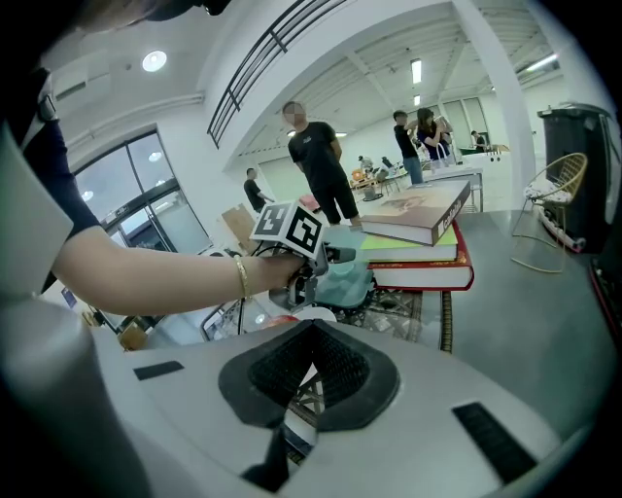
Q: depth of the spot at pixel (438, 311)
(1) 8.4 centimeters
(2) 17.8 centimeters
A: 2
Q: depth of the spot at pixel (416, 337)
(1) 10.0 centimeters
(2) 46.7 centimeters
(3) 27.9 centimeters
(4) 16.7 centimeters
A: 4
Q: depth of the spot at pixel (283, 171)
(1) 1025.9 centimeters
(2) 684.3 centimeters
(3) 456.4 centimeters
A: 3
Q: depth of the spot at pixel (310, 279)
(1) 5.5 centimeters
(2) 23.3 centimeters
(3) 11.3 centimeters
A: 2
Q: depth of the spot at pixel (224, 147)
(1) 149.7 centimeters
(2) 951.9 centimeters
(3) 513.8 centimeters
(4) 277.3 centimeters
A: 4
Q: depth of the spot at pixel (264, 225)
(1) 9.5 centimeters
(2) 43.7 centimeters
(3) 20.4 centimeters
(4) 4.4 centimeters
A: 3
